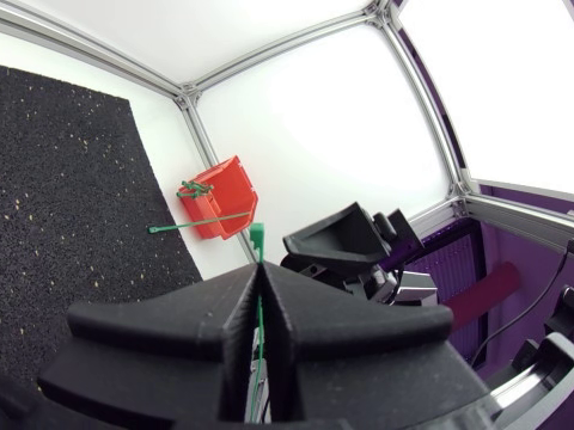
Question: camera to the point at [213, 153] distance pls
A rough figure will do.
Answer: 84 centimeters

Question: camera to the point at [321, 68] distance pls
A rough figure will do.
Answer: 79 centimeters

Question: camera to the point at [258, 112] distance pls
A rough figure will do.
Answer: 83 centimeters

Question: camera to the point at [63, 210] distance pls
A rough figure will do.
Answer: 24 centimeters

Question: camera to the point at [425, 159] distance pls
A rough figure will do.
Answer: 83 centimeters

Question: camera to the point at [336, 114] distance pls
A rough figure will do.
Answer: 82 centimeters

